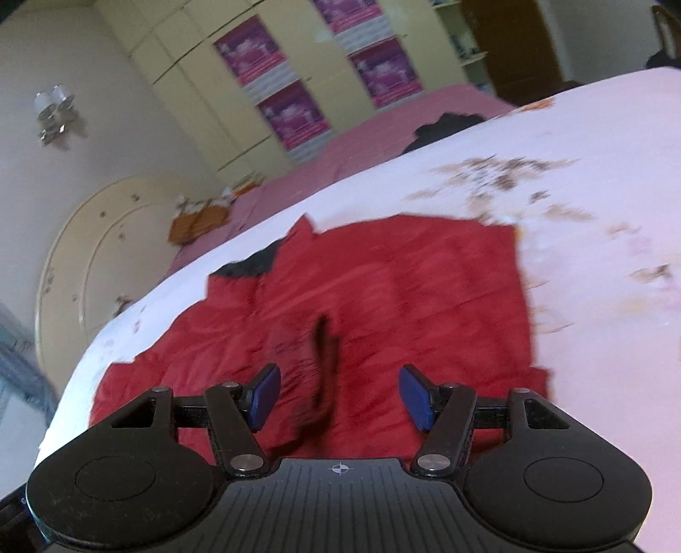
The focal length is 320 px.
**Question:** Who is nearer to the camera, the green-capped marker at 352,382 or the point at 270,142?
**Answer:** not found

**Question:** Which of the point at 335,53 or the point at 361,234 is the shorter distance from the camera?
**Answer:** the point at 361,234

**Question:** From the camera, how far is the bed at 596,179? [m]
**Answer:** about 0.24 meters

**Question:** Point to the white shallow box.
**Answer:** white shallow box not visible

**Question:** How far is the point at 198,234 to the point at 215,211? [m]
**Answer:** about 0.17 meters

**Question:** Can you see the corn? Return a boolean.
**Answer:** false

